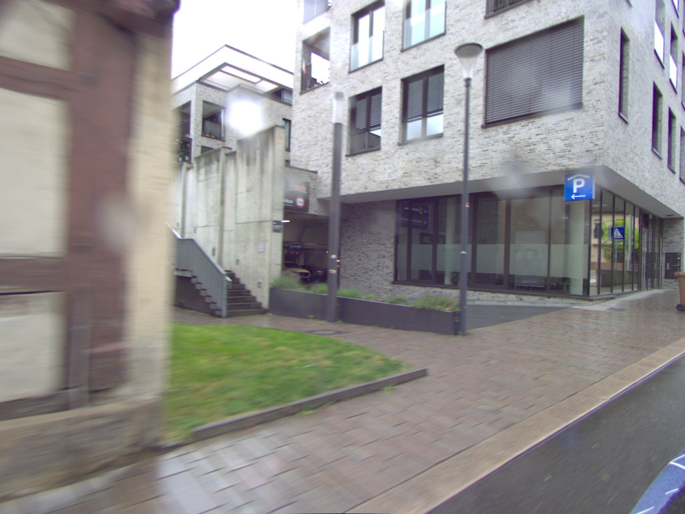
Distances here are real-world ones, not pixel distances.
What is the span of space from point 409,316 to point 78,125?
21.5ft

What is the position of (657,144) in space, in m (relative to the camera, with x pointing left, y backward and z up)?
(-11.67, -15.70, 4.01)

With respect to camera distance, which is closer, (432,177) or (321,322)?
(321,322)

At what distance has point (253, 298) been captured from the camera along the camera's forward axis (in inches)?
495

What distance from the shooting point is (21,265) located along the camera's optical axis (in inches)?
101

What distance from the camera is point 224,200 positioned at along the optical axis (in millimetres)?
14808

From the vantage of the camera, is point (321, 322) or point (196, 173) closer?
point (321, 322)

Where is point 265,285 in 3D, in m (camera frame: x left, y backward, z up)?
(2.23, -12.31, -0.78)

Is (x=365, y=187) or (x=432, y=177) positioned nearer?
(x=432, y=177)

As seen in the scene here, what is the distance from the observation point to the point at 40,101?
2614 millimetres

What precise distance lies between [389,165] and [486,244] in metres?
12.1

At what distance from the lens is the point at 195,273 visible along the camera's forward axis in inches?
499

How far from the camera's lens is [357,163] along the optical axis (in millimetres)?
16851

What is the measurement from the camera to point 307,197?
59.1 ft

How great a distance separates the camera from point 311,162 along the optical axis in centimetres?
1892

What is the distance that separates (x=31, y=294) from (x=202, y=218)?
1375cm

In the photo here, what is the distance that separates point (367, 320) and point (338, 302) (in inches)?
35.0

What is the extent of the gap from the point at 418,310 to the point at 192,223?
11433mm

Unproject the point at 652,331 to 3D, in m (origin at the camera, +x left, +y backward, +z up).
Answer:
(-6.15, -8.46, -1.43)

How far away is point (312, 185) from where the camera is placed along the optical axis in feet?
60.4

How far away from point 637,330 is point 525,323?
6.85ft

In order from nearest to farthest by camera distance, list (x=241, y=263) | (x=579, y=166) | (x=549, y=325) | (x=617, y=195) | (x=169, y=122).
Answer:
(x=169, y=122), (x=549, y=325), (x=579, y=166), (x=241, y=263), (x=617, y=195)

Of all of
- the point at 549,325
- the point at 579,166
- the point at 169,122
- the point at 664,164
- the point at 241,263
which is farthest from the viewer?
the point at 664,164
